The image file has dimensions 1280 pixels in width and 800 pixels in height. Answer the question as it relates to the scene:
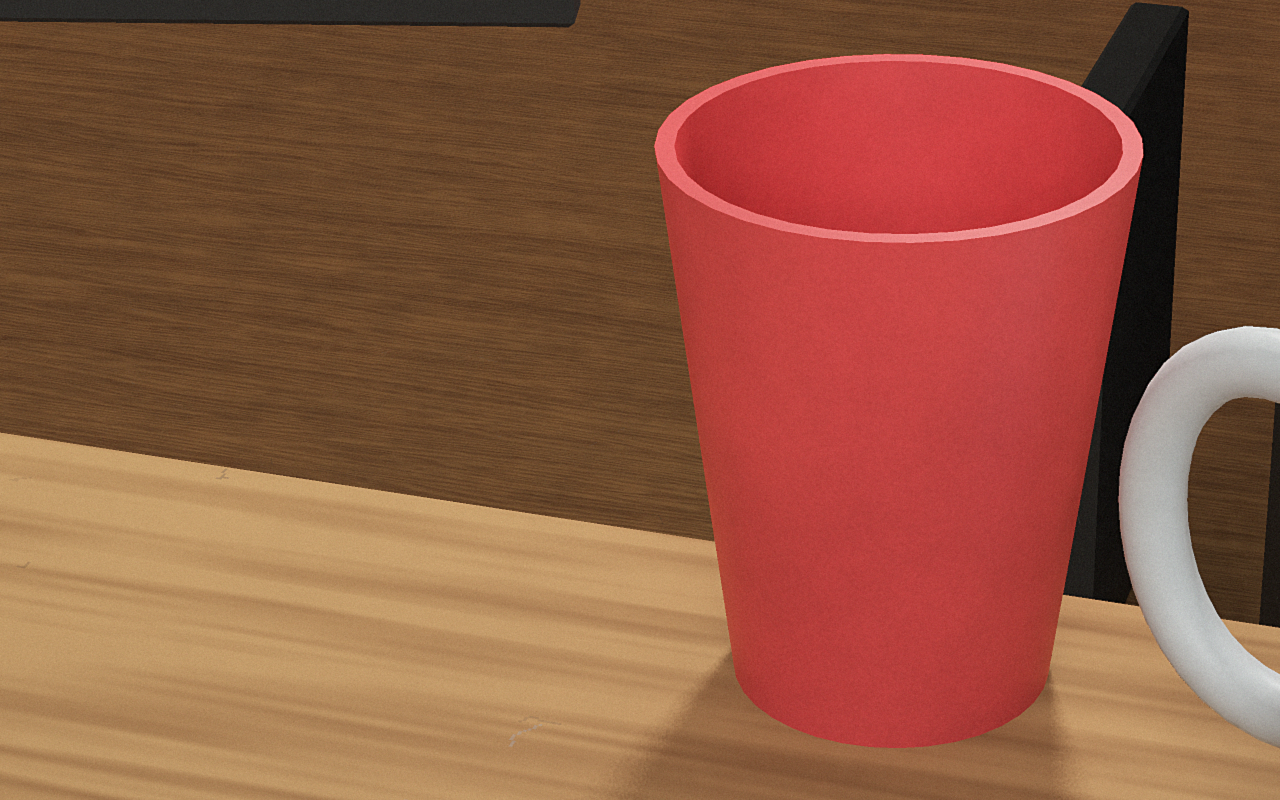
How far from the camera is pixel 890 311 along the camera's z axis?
470 mm

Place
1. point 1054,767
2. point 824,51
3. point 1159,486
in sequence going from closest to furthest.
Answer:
point 1159,486, point 1054,767, point 824,51

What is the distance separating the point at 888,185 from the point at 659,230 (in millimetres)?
2208

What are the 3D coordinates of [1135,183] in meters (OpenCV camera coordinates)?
(0.073, -0.032, 0.486)

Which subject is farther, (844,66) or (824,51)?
(824,51)

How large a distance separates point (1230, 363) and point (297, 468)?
194.9 centimetres

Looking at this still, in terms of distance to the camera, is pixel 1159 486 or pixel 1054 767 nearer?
pixel 1159 486

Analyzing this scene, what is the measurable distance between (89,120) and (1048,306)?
258.2cm

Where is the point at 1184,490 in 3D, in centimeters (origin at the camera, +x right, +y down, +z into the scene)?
(8.0, 1.3, 48.1)

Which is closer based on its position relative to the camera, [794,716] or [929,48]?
[794,716]

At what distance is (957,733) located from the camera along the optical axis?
516 mm

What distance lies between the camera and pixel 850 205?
21.03 inches

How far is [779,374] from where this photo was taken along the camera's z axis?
1.585 feet

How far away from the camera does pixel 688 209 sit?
0.482 meters

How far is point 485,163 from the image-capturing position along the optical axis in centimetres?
287.5

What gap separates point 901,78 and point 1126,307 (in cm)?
152.3

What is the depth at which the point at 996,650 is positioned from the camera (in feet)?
1.673

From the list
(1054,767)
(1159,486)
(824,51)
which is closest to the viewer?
(1159,486)

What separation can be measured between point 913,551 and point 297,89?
259.2 centimetres

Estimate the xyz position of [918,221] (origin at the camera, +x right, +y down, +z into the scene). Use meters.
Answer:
(0.045, -0.029, 0.535)

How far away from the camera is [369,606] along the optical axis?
55.8 cm

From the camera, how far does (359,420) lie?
244.4cm

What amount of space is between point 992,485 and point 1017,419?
1.1cm
